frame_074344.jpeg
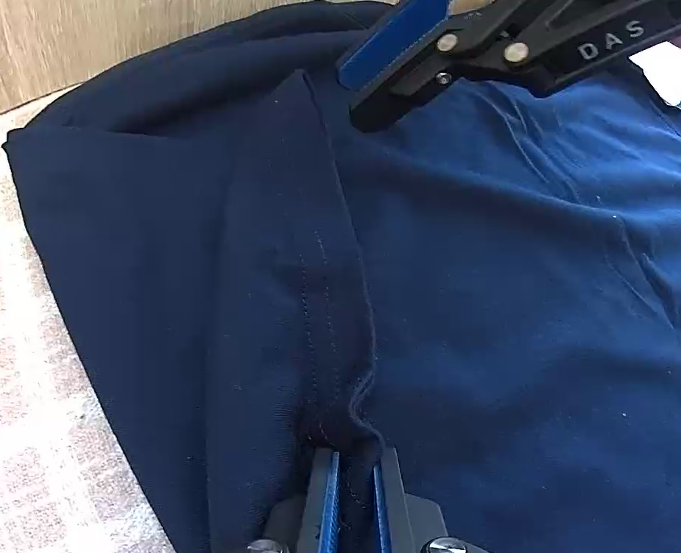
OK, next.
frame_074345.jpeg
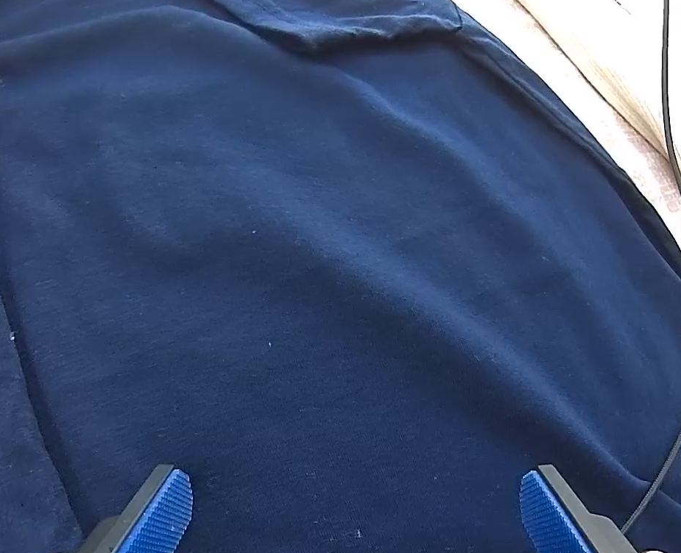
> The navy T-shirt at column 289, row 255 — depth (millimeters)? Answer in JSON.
{"value_mm": 136}
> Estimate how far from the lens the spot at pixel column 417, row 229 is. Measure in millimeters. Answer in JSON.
{"value_mm": 151}
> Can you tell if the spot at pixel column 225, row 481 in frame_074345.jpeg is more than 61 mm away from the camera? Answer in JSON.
{"value": true}
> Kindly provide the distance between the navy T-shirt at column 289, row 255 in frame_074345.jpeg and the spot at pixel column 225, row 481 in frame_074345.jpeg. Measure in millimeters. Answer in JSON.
{"value_mm": 69}
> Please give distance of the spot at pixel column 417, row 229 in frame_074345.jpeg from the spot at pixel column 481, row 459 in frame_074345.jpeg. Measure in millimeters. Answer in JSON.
{"value_mm": 79}
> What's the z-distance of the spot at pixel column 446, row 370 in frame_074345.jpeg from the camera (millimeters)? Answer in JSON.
{"value_mm": 133}
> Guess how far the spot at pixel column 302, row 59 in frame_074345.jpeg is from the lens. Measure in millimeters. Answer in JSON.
{"value_mm": 170}
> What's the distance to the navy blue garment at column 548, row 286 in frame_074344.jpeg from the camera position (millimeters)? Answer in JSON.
{"value_mm": 180}
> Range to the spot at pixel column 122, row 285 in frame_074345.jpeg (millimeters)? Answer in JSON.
{"value_mm": 128}
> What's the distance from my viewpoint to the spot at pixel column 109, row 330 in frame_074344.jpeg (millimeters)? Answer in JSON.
{"value_mm": 136}
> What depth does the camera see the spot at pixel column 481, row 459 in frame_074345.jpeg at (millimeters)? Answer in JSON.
{"value_mm": 128}
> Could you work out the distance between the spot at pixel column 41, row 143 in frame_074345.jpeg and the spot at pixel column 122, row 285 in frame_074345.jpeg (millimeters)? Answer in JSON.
{"value_mm": 73}
